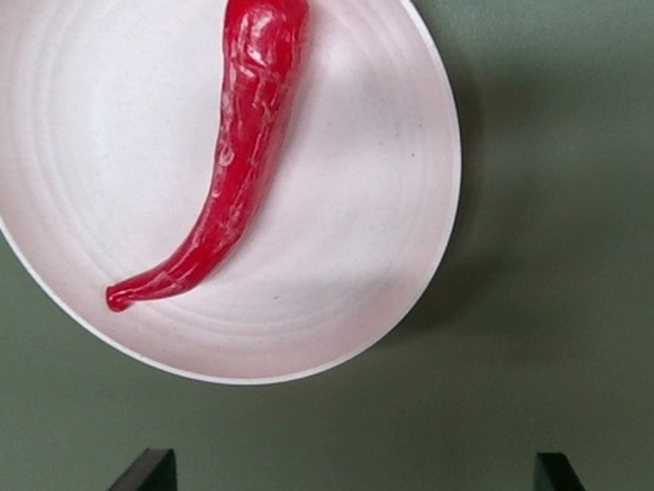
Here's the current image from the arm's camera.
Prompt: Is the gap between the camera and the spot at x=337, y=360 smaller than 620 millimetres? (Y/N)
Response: Y

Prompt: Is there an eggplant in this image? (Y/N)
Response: N

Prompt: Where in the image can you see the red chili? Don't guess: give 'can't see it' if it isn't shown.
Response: x=227, y=149

